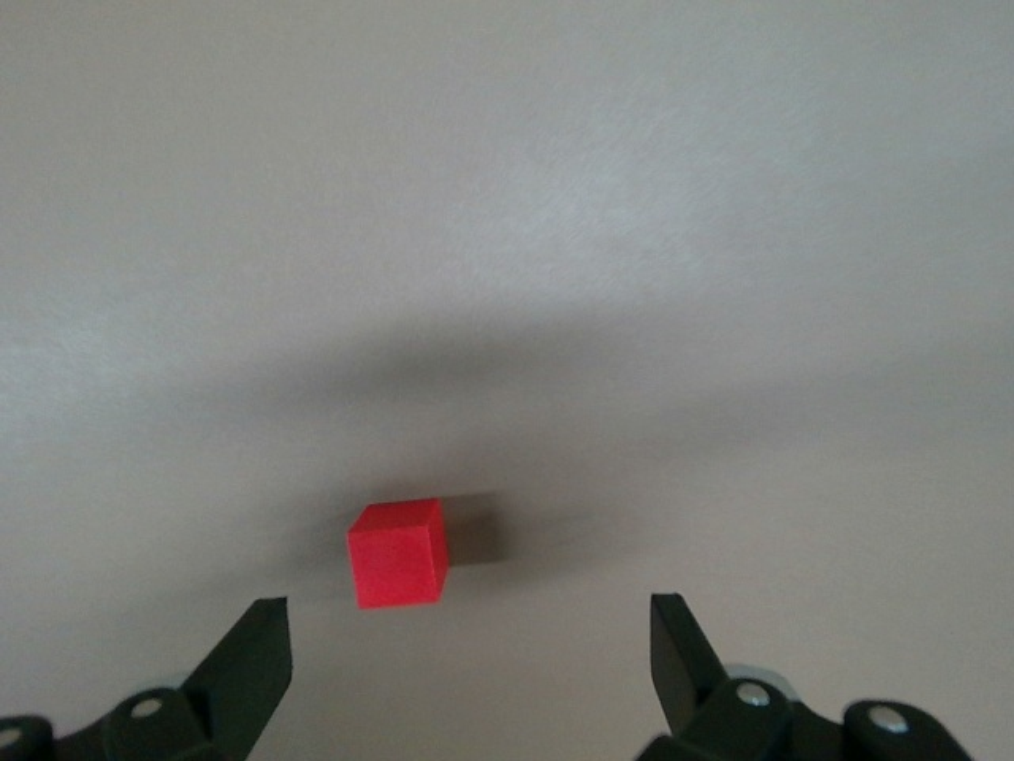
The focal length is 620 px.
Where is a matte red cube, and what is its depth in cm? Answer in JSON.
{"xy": [396, 539], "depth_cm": 24.9}
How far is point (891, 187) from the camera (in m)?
0.257
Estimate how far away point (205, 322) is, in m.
0.273
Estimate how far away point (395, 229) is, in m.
0.265
